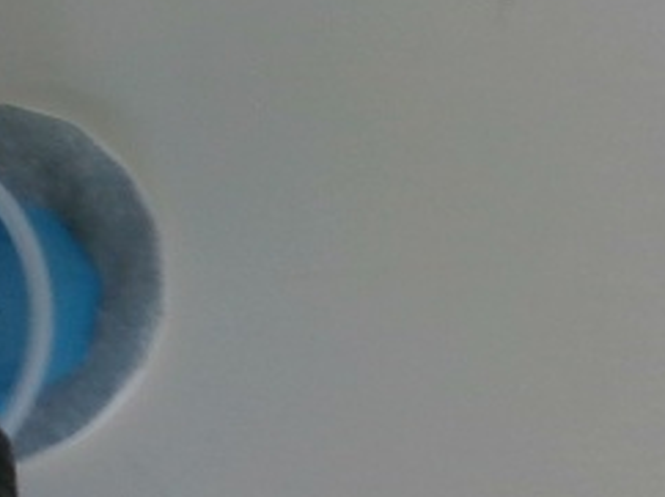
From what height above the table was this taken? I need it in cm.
29.7
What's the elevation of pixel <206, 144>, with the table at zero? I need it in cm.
0.0
